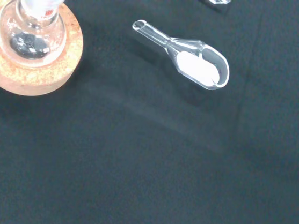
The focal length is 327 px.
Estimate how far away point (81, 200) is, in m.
0.267
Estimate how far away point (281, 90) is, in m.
0.374
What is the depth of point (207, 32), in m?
0.349
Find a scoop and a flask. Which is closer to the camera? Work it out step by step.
Scoop: at (192, 59), depth ≈ 31.9 cm
Flask: at (30, 32), depth ≈ 22.9 cm
Compare the depths: 22.9 < 31.9
Answer: flask
